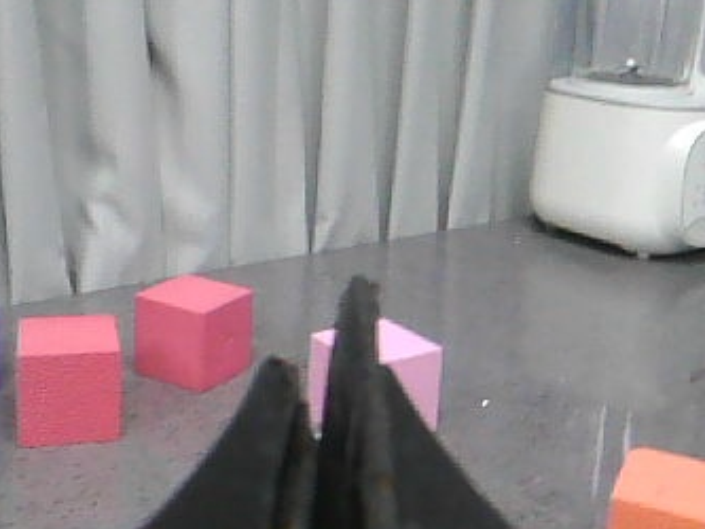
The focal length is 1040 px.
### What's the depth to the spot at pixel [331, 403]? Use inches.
Its depth is about 5.1 in.

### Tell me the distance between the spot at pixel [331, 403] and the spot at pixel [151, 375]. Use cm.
Around 63.1 cm, point to point.

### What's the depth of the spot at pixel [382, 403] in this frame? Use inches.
Somewhere near 4.2 in.

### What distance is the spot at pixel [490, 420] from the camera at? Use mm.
Roughly 710 mm.

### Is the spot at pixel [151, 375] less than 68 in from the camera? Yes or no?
yes

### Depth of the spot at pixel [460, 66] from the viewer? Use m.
1.127 m, roughly.

